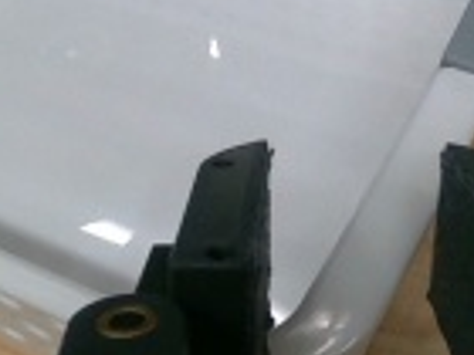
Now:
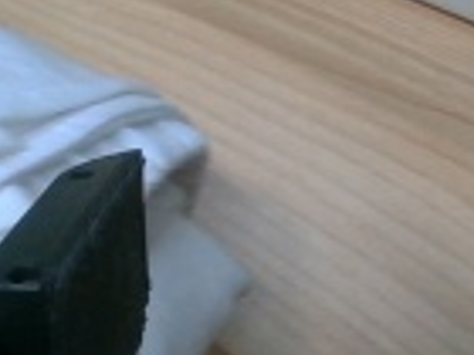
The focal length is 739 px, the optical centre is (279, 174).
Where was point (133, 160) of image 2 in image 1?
on the gripper
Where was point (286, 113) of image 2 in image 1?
out of view
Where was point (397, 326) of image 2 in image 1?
out of view
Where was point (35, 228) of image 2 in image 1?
on the gripper
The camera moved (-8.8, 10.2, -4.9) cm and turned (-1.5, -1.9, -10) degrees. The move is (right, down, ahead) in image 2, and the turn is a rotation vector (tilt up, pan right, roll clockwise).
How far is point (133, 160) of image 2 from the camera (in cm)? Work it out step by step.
Match in image 1: it moves with the camera, so can't triangulate
Depth by eye ~ 9.5 cm
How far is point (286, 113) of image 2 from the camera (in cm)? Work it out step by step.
Match in image 1: out of view, so can't triangulate
Depth by eye ~ 20.3 cm
